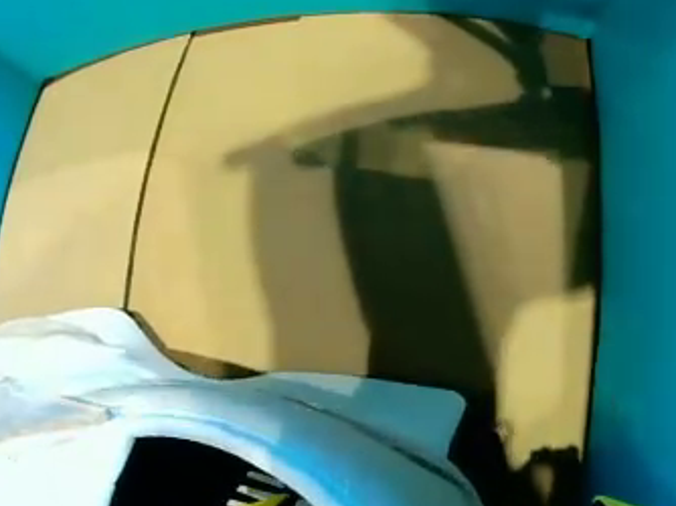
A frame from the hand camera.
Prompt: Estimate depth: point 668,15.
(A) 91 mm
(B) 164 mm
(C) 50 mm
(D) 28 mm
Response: A

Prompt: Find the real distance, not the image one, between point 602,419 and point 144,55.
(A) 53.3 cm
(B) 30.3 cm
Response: B

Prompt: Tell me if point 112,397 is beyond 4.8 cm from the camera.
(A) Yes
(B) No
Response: A

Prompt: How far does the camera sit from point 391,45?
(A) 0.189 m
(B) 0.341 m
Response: A

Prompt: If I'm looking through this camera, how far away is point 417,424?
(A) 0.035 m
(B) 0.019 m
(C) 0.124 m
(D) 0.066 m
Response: C

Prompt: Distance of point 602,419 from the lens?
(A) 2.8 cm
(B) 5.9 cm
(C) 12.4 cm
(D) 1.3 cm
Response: C

